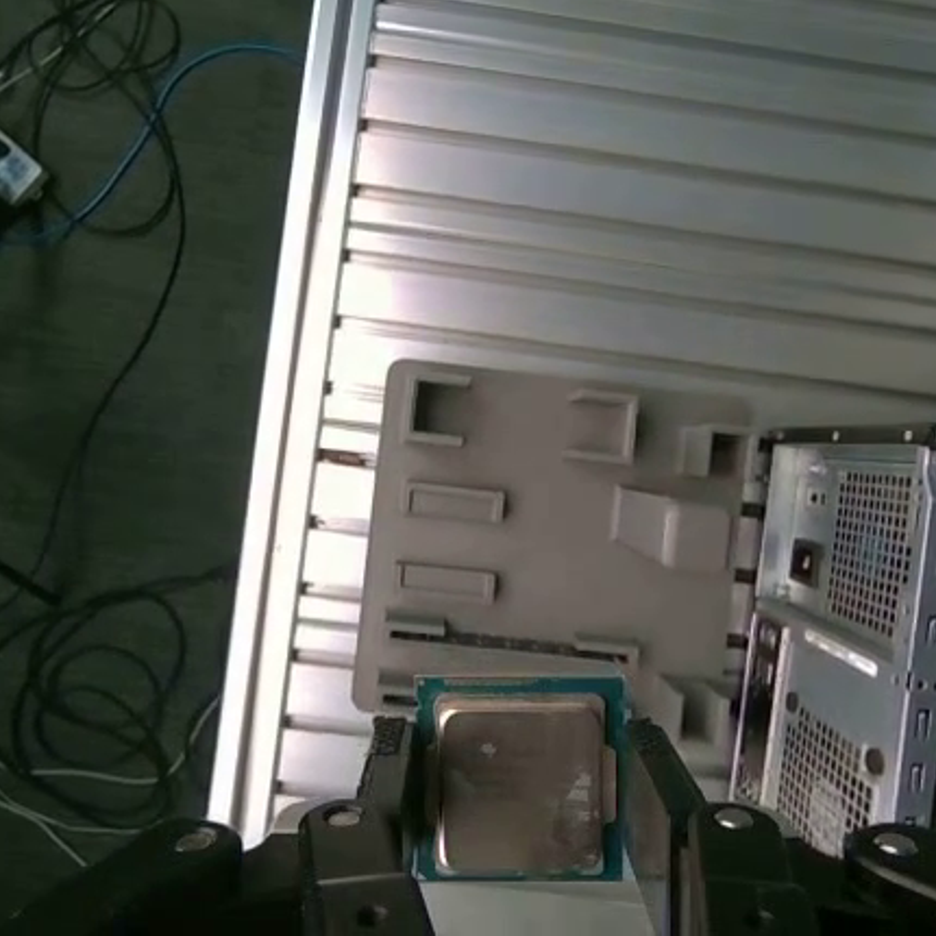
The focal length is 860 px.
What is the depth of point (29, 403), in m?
1.340
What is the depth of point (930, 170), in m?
0.529
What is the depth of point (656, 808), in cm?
12.3
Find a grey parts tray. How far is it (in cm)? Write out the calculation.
Pixel: (560, 532)
Edge pixels: (370, 544), (749, 587)
Size in pixels = √((749 - 370)² + (587 - 544)²) = 381 px
True size ≈ 22.9 cm
Distance = focal length · true size / size in pixels = 860 · 22.9 / 381 = 51.7 cm
